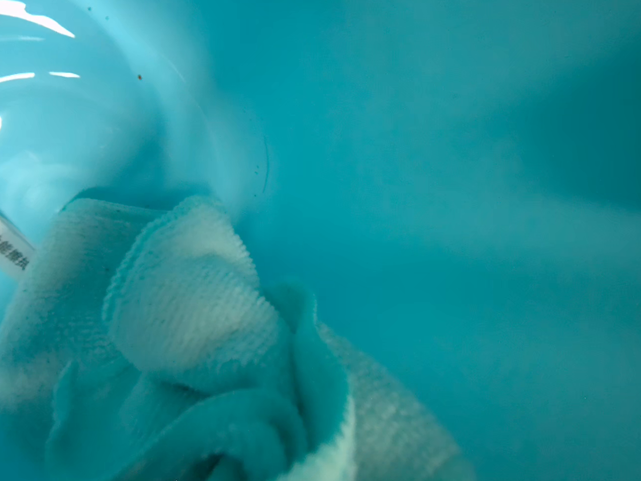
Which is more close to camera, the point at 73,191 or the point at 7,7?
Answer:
The point at 7,7, by the look of it.
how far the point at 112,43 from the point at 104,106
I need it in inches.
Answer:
Estimated: 0.9 inches.
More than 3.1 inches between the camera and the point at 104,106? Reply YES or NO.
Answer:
YES
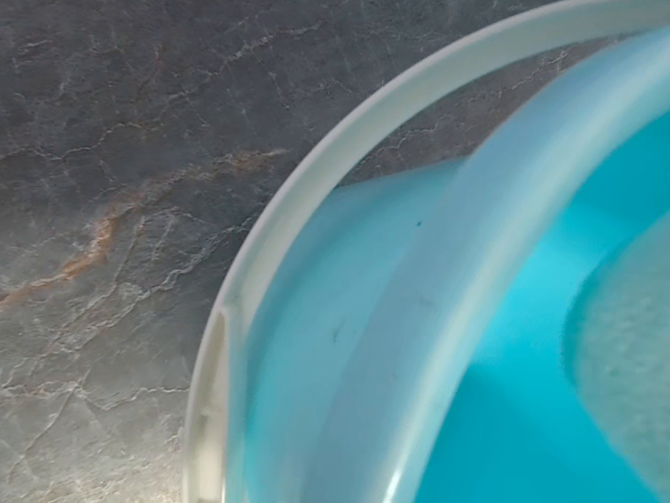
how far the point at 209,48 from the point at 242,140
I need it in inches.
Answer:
Estimated: 1.7 inches.
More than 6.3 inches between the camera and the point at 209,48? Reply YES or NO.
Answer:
YES
